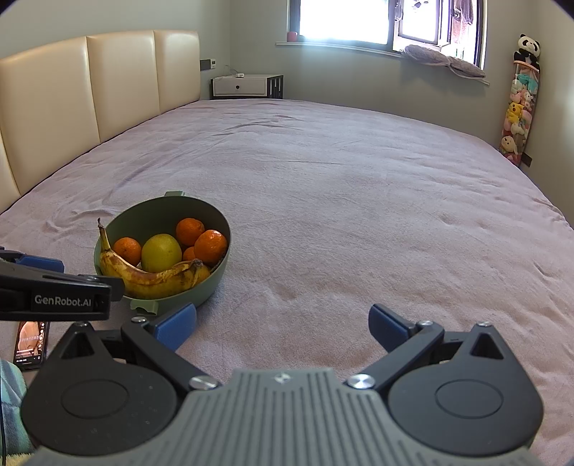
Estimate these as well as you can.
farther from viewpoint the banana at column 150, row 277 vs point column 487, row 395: the banana at column 150, row 277
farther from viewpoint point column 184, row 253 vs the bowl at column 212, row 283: point column 184, row 253
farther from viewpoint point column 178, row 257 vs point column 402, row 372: point column 178, row 257
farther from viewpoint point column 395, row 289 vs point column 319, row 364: point column 395, row 289
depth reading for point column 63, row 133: 74.0 centimetres
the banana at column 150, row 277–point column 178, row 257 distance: 7.9 centimetres
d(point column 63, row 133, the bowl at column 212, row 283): 101.6 centimetres
